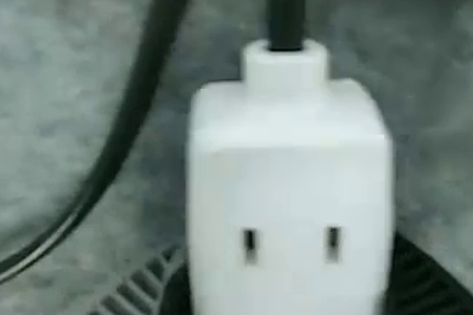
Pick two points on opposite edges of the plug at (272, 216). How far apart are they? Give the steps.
Actual size ≈ 3.0 cm
Edge pixels: (188, 216), (393, 216)
Apparent size = 393 − 188 = 205 px
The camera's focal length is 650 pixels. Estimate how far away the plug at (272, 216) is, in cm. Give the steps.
Distance from the camera = focal length × actual size / apparent size = 650 × 3.0 / 205 = 9.5 cm
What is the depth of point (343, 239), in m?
0.094
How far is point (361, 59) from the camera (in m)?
0.110
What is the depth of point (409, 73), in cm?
11.2
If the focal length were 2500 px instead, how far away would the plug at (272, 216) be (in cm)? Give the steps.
Distance from the camera = focal length × actual size / apparent size = 2500 × 3.0 / 205 = 36.6 cm
